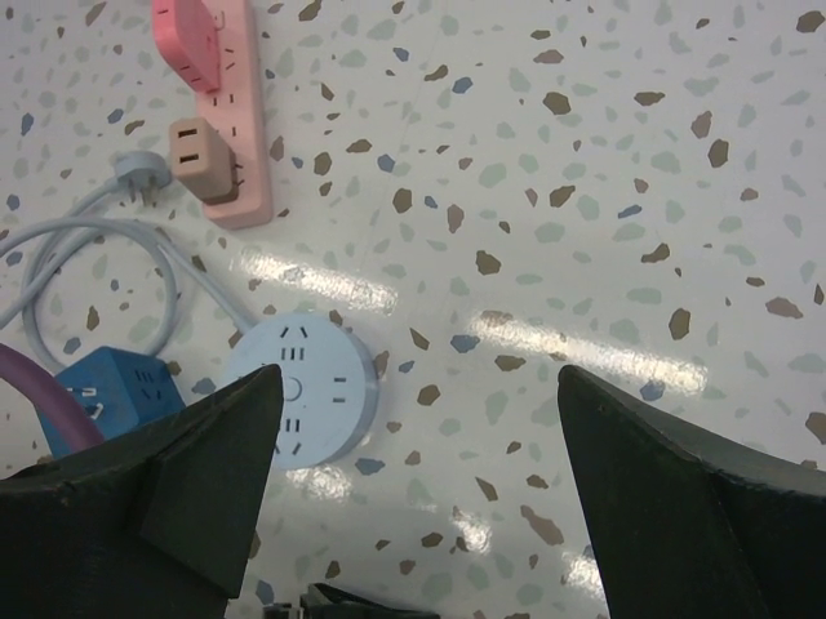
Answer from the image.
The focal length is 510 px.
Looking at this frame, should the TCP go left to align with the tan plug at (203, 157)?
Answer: yep
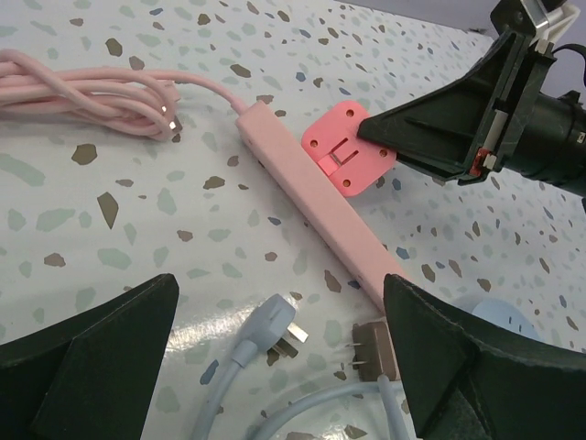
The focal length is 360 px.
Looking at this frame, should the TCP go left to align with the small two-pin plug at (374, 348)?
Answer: nope
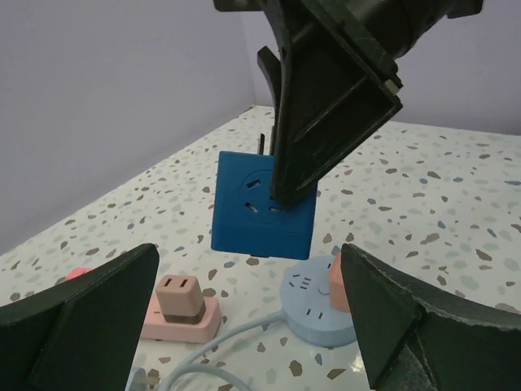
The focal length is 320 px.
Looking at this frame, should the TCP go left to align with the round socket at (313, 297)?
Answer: nope
